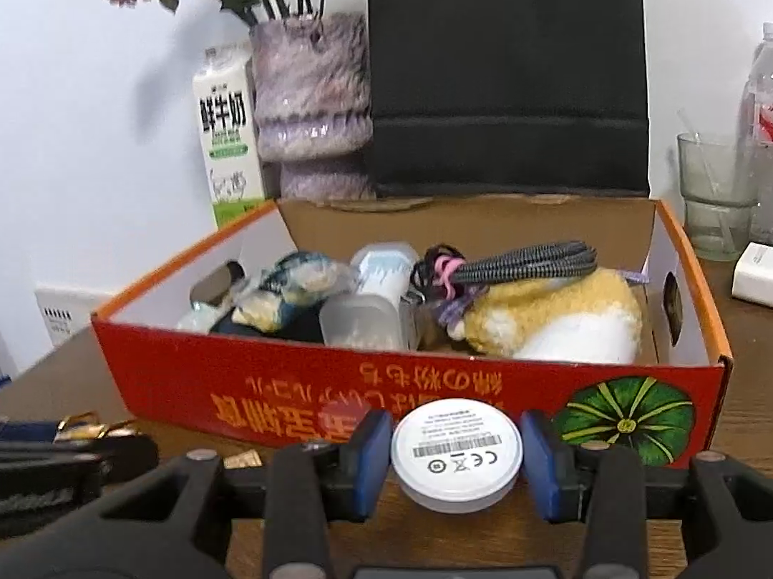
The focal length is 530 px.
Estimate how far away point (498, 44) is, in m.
0.42
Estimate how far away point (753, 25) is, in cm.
43.4
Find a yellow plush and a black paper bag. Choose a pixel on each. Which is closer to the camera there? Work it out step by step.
Yellow plush: at (589, 320), depth ≈ 25.5 cm
Black paper bag: at (509, 48), depth ≈ 42.3 cm
Depths: 25.5 < 42.3
Closer: yellow plush
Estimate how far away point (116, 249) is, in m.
0.82
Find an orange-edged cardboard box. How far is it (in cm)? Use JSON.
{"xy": [263, 391], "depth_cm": 23.6}
